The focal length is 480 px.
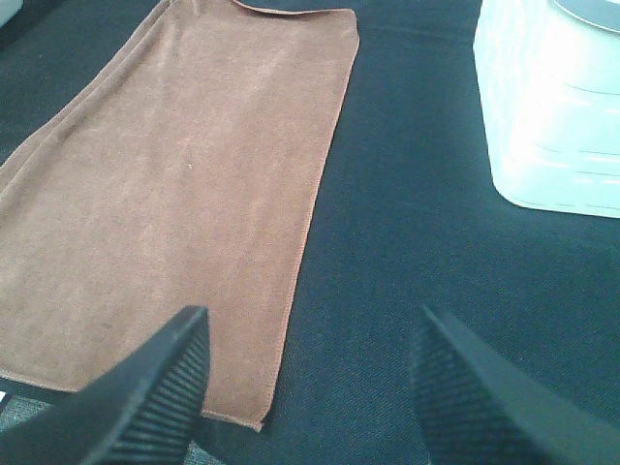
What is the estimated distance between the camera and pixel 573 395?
1.165 ft

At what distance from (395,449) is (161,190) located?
31.2 centimetres

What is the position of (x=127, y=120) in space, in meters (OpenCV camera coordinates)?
(-0.204, -0.107, 0.545)

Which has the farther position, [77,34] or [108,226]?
[77,34]

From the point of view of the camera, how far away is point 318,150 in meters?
0.52

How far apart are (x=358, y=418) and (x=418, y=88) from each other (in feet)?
1.32

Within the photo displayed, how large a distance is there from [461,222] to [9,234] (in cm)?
41.4

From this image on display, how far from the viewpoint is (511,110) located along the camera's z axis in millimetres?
430

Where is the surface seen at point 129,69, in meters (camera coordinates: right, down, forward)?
(-0.226, -0.183, 0.609)

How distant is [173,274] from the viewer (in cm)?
41.5

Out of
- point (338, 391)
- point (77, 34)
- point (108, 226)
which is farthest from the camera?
point (77, 34)

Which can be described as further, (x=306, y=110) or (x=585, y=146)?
(x=306, y=110)

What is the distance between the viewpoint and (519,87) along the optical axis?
407 millimetres

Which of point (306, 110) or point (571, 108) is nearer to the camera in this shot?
point (571, 108)

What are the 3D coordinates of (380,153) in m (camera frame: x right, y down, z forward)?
(0.075, -0.067, 0.519)

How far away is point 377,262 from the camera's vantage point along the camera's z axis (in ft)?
1.40

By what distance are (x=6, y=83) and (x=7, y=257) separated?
0.896 feet

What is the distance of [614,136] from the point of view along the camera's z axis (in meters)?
0.38

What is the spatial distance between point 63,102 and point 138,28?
0.550ft

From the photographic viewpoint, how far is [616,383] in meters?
0.36

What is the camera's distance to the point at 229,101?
1.875ft

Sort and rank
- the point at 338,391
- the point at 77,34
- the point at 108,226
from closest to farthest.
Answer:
the point at 338,391
the point at 108,226
the point at 77,34

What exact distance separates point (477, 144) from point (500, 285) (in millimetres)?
180
